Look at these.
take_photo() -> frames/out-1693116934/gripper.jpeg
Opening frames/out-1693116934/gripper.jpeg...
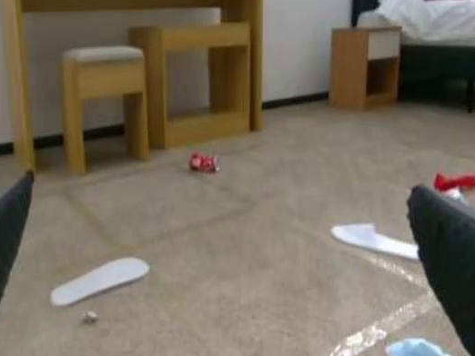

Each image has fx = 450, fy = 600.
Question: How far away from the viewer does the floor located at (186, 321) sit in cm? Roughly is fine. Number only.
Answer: 97

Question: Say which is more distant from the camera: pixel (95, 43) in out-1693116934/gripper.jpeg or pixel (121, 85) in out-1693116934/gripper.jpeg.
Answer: pixel (95, 43) in out-1693116934/gripper.jpeg

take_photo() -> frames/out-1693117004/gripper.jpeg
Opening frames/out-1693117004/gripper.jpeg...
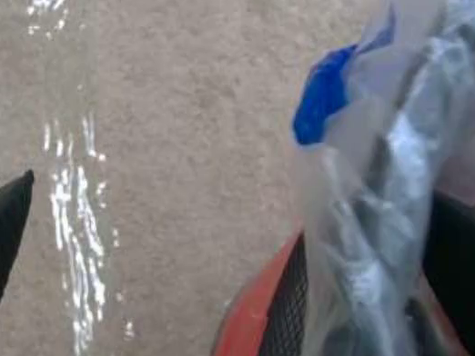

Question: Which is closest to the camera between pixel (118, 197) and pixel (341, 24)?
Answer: pixel (118, 197)

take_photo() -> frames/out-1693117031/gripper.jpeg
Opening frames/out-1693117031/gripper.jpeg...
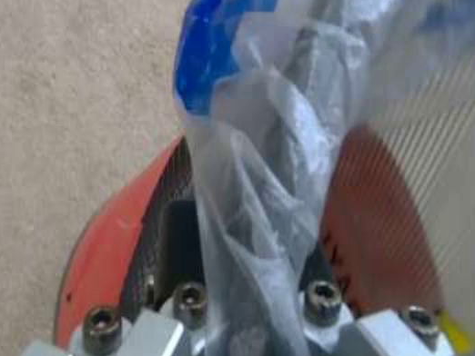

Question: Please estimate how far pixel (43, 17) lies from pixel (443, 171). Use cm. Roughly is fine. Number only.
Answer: 44

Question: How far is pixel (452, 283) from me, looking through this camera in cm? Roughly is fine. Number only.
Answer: 22

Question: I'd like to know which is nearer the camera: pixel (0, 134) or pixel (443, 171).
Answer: pixel (443, 171)

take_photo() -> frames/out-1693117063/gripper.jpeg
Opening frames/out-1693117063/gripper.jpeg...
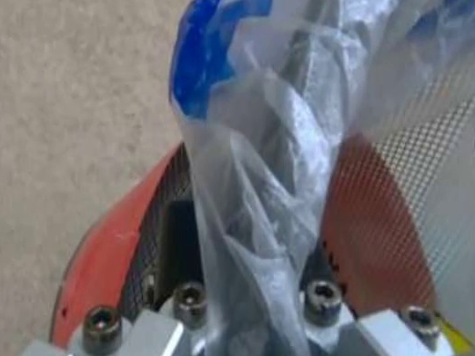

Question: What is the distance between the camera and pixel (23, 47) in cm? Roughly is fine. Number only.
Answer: 40

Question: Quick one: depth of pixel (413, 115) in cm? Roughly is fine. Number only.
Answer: 18

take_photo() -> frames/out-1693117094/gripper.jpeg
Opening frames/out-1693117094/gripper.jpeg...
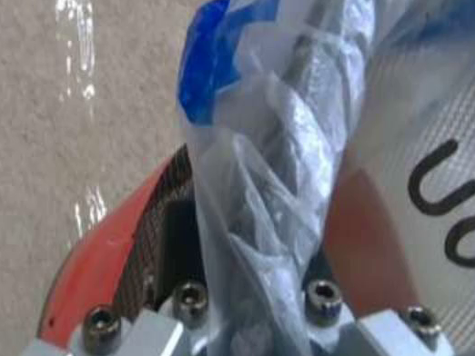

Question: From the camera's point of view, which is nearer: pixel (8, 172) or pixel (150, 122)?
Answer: pixel (8, 172)

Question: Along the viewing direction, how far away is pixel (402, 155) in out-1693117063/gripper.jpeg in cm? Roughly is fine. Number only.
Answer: 19

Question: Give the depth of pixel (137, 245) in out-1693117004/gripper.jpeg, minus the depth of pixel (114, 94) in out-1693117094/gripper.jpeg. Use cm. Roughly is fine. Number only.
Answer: -15

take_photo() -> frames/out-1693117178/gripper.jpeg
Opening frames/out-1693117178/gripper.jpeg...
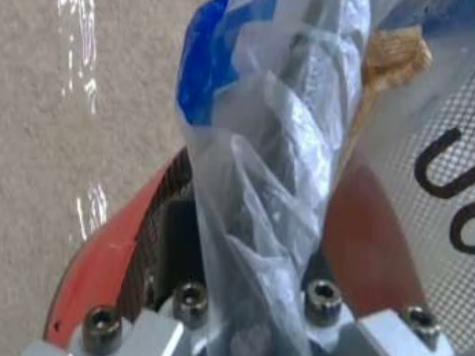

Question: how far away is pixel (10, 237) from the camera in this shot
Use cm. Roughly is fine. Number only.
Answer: 38

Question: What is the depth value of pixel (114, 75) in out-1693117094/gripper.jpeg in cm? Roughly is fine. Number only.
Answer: 48

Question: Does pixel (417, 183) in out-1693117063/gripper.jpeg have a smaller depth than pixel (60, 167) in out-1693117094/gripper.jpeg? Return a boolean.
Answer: True

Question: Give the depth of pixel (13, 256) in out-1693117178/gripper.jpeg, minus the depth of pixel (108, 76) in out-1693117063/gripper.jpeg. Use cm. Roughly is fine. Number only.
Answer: -6

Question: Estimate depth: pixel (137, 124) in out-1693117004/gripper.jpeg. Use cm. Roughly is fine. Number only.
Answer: 34

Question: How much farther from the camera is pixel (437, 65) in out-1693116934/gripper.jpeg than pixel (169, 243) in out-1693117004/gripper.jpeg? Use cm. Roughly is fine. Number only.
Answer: 289

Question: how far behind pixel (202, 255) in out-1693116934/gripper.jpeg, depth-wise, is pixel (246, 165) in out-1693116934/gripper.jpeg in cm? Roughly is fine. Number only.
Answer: 78

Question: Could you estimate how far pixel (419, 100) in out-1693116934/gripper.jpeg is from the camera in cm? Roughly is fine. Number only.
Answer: 348

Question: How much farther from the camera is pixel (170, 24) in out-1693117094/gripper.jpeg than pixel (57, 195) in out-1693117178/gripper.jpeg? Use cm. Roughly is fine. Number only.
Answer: 13

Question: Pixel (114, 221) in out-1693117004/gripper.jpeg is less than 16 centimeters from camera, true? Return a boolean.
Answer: False

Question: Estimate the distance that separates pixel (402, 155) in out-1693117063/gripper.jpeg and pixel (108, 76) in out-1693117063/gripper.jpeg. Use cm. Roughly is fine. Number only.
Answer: 32

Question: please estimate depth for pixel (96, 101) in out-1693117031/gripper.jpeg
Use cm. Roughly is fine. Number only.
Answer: 49

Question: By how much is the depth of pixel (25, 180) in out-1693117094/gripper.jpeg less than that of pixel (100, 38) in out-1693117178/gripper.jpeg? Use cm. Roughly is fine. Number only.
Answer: 8

